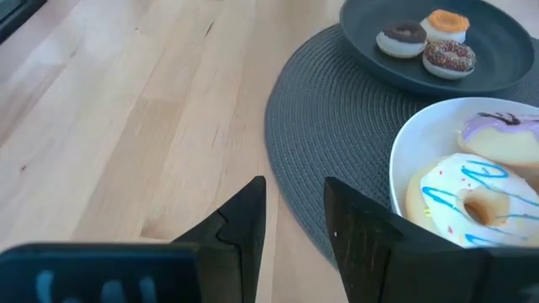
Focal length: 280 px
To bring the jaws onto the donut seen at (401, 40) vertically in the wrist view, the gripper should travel 6.5 centimeters up.
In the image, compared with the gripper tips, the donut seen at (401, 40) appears higher.
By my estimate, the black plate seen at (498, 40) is 29.0 centimeters from the camera.
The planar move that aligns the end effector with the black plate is 23.5 centimeters to the right and 6.6 centimeters up.
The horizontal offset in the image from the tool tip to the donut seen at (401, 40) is 12.2 centimeters to the right.
